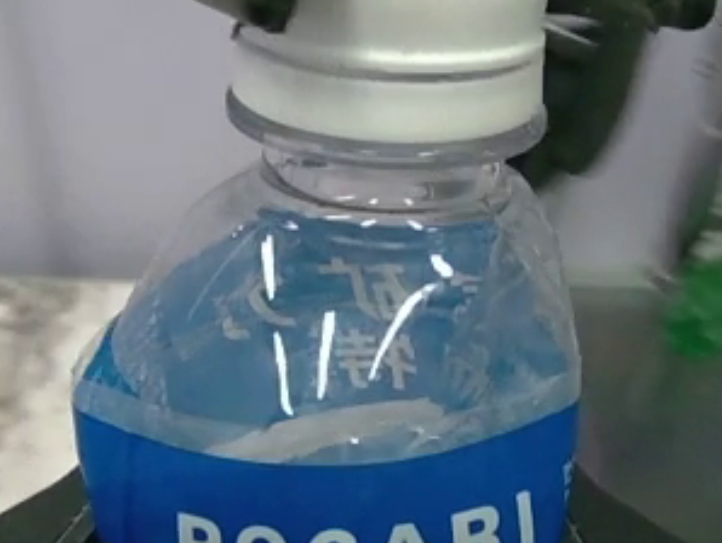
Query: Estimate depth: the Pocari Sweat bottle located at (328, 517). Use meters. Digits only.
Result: 0.085
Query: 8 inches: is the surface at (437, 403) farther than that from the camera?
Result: no
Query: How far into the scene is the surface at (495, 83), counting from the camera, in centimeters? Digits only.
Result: 8.8
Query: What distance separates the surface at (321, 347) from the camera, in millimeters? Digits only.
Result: 88
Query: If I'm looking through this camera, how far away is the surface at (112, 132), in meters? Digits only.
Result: 0.872
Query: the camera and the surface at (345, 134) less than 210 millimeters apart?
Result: yes
